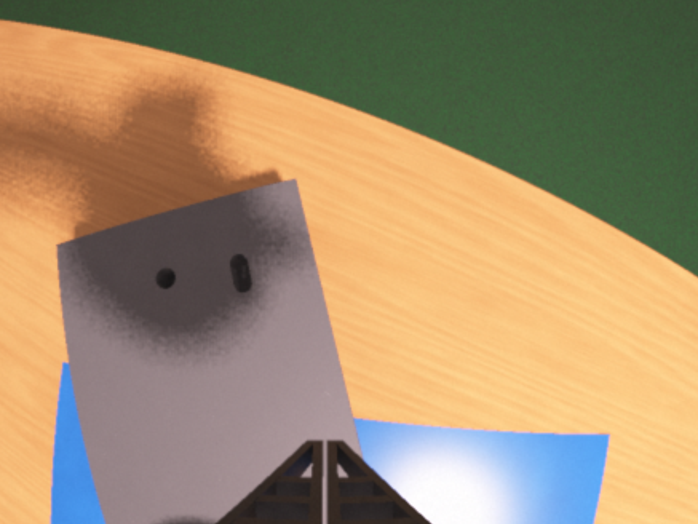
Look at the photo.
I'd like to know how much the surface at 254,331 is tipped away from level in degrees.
Roughly 0°
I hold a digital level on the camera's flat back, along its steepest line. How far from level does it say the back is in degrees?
Roughly 13°
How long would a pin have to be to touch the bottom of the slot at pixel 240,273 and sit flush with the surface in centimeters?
Roughly 1.5 centimeters
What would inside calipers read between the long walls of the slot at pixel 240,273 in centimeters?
Roughly 0.9 centimeters
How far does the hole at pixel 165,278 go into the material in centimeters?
Roughly 2.0 centimeters
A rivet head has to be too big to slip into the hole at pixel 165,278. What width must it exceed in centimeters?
Roughly 1.1 centimeters
